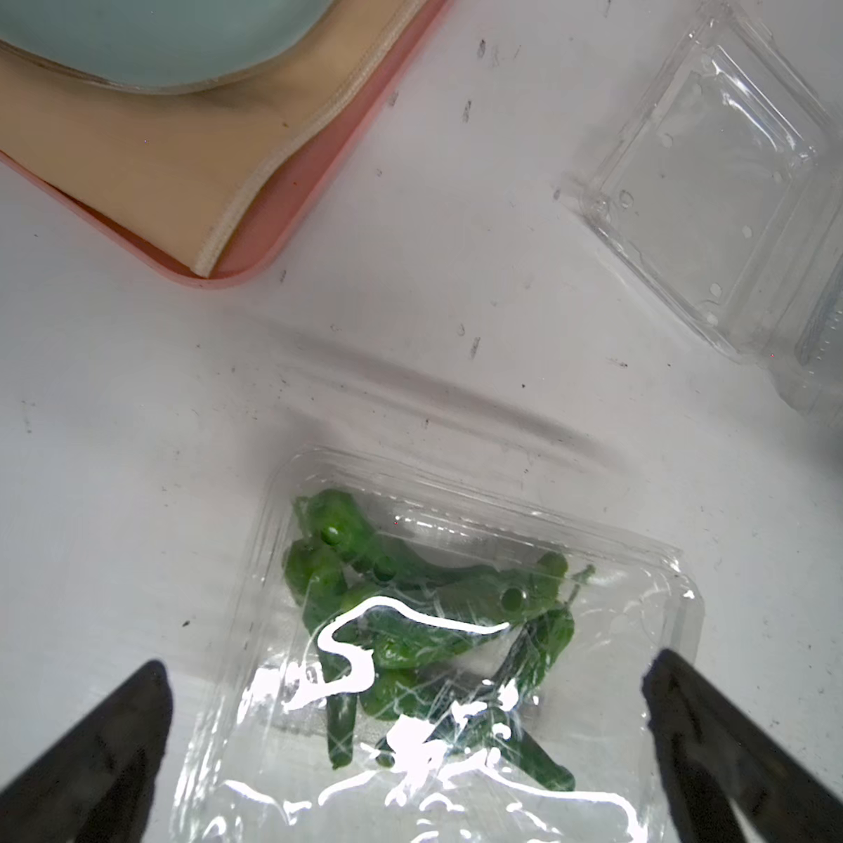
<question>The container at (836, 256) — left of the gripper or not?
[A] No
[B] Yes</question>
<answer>A</answer>
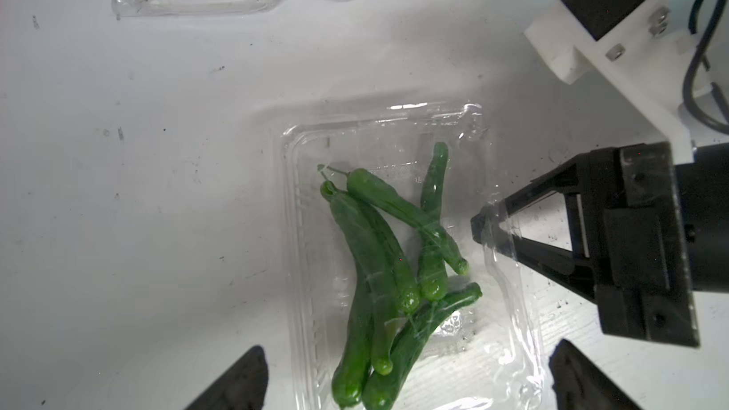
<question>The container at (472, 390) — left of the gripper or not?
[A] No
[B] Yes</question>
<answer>A</answer>
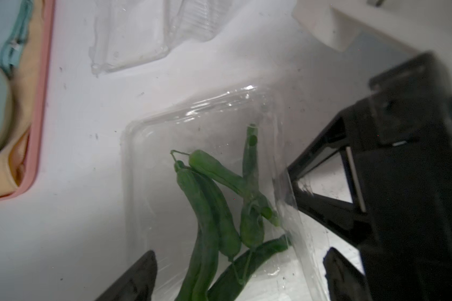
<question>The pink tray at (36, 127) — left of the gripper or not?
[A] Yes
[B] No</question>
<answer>A</answer>
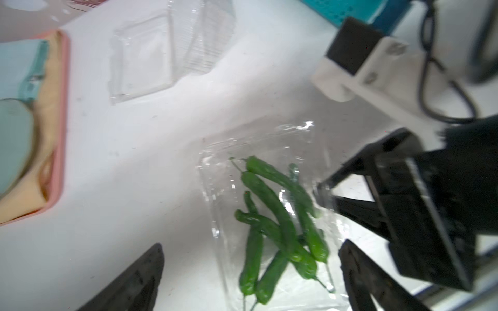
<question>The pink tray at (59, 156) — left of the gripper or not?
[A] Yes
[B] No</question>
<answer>A</answer>
